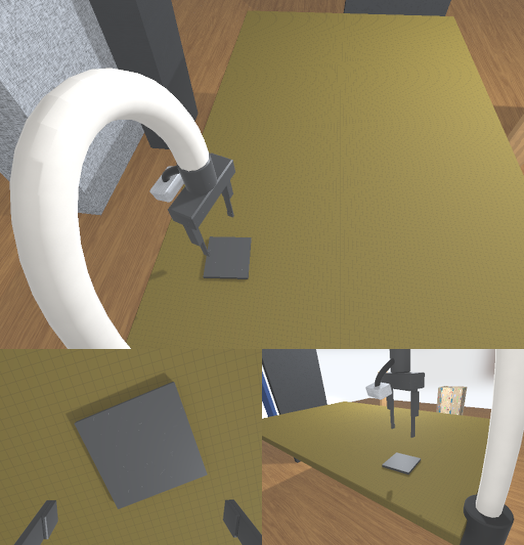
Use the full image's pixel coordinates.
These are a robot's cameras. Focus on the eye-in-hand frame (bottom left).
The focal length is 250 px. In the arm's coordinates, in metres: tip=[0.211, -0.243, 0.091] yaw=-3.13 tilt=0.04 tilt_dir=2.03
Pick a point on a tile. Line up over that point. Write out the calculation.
Tile: pixel (143, 446)
Where the gripper would land: (138, 448)
Offset right in the image: about 0.004 m
Offset up in the image: about 0.003 m
Image right, in the arm's axes = (cos(yaw), sin(yaw)) = (cos(-3.13), sin(-3.13)) = (-1.000, -0.012)
Image up, in the arm's axes = (-sin(yaw), cos(yaw)) = (0.012, -1.000)
Move = offset right * image right + offset up * image up = 0.004 * (-1.000, -0.012) + 0.003 * (0.012, -1.000) = (-0.004, -0.003) m
Goal = tip + move = (0.211, -0.243) + (-0.004, -0.003) = (0.207, -0.246) m
Length of the move = sqrt((-0.004)^2 + (-0.003)^2) = 0.005 m
Lined up to begin with (within 0.02 m)? 0.005 < 0.02, so yes
